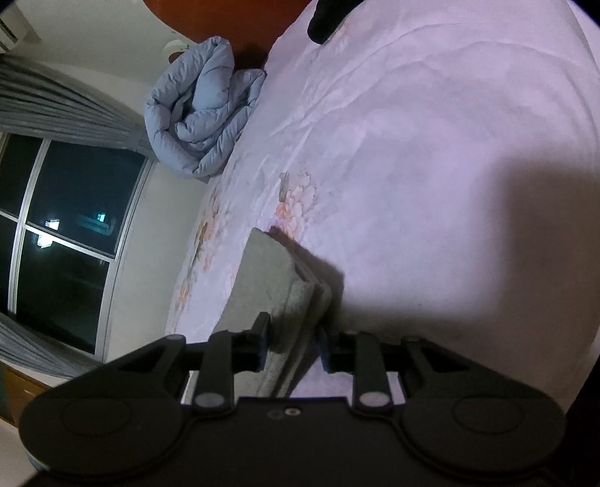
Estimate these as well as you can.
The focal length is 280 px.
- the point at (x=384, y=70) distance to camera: 16.4 centimeters.
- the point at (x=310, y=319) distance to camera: 13.3 centimeters.
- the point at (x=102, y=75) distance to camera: 126.9 centimeters.
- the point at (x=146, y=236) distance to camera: 162.9 centimeters.
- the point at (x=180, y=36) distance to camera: 80.4 centimeters.
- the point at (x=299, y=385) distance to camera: 14.1 centimeters.
